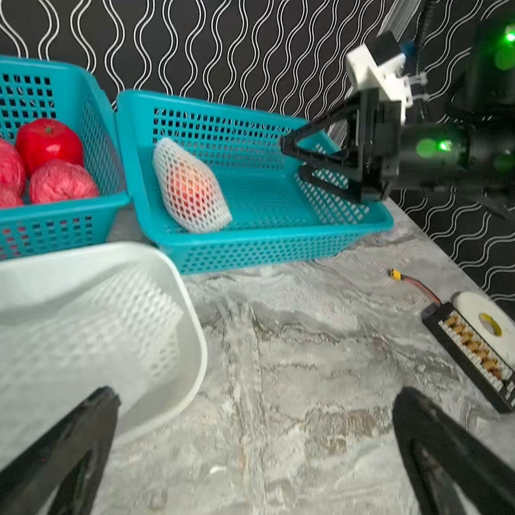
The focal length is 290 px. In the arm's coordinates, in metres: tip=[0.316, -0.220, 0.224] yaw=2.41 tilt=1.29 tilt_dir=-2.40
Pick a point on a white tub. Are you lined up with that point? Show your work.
White tub: at (197, 343)
Spot straight below the gripper: (172, 497)
Error right in the picture ≈ -0.006 m (measured parallel to the ground, though from here the point appears right of the landing spot)
Error up in the picture ≈ 0.092 m
Picture right, in the arm's axes = (cos(yaw), sin(yaw)) = (cos(2.41), sin(2.41)) = (-0.744, 0.668)
Picture up, in the arm's axes = (-sin(yaw), cos(yaw)) = (-0.668, -0.744)
Move = error right * picture right + error up * picture up = -0.006 * (-0.744, 0.668) + 0.092 * (-0.668, -0.744) = (-0.057, -0.072) m
Goal = tip + move = (0.316, -0.220) + (-0.057, -0.072) = (0.259, -0.292) m
Length of the move = sqrt((-0.057)^2 + (-0.072)^2) = 0.092 m
Lined up (within 0.02 m)? 0.092 >= 0.02, so no
